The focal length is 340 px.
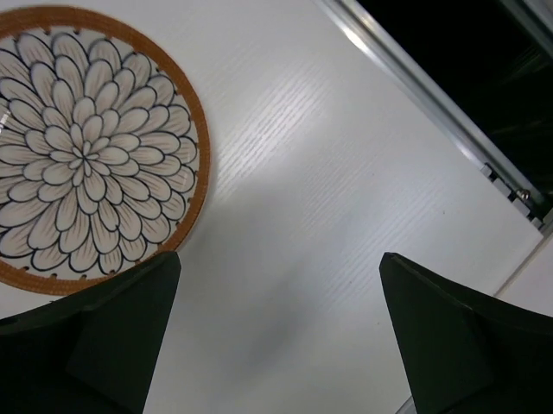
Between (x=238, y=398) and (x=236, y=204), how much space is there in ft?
0.557

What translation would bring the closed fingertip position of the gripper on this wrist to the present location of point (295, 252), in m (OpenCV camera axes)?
(0.013, 0.014, 0.144)

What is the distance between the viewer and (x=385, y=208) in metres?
0.300

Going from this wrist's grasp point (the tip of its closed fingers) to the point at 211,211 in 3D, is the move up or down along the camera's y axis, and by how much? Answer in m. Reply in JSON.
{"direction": "up", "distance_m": 0.021}

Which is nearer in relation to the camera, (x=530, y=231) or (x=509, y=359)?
(x=509, y=359)

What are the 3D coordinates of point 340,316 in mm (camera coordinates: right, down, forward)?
(51, 93, 301)

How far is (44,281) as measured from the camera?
0.256 m

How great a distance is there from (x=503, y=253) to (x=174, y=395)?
32.3 centimetres

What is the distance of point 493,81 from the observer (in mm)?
397

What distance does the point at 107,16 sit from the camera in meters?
0.259

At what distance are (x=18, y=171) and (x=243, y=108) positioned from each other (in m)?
0.184

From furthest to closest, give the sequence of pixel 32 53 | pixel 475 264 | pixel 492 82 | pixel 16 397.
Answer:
pixel 492 82 > pixel 475 264 > pixel 32 53 > pixel 16 397

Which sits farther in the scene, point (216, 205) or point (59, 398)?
point (216, 205)

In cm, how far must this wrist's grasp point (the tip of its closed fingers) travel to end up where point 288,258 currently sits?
14.5

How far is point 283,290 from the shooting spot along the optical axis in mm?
294

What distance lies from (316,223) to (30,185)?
0.233 m

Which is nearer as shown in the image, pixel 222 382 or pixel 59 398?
pixel 59 398

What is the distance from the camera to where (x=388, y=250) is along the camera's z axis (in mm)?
302

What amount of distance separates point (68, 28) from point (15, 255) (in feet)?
0.586

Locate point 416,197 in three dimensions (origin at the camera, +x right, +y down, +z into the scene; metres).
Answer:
(0.119, -0.013, 0.302)

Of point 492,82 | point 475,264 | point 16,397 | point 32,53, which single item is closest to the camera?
point 16,397

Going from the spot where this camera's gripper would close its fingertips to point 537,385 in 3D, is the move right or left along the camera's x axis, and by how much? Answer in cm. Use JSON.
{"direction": "right", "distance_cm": 4.7}

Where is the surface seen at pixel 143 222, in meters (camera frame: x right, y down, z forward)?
(-0.115, 0.009, 0.278)

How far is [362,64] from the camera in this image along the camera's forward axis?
0.289m

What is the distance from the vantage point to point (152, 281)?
4.76 inches

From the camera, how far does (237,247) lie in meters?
0.288

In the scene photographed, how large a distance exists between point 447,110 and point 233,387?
0.310 metres
